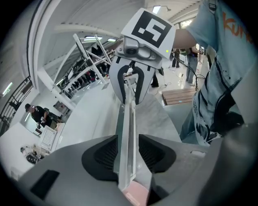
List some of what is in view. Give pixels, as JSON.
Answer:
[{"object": "handle", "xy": [130, 117]}]

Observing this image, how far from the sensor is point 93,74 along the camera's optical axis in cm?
159.7

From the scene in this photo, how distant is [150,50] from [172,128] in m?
0.35

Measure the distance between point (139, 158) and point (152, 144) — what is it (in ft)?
0.91

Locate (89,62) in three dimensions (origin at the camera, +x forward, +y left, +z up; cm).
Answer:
(71.6, 56.3, 58.6)

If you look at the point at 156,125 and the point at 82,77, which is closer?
the point at 156,125

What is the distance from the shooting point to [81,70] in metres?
0.93

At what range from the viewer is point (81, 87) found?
202.8cm

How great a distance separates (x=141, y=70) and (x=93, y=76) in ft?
6.55

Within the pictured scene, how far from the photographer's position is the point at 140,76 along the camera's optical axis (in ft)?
0.46

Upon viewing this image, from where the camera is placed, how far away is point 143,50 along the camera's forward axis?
0.331 feet

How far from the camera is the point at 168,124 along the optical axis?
29.6 centimetres

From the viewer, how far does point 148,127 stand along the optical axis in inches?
13.37

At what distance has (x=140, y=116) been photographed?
0.41m

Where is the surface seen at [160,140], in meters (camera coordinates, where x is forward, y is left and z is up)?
(0.072, -0.043, -0.052)

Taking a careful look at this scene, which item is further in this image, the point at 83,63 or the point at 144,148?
the point at 83,63

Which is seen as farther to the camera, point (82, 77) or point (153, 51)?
point (82, 77)
